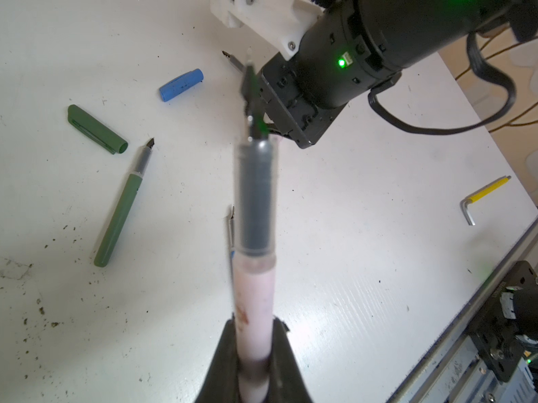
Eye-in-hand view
**Say which of the short green cap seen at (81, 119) and the slim green pen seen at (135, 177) is closer to the gripper's fingertips.**
The slim green pen.

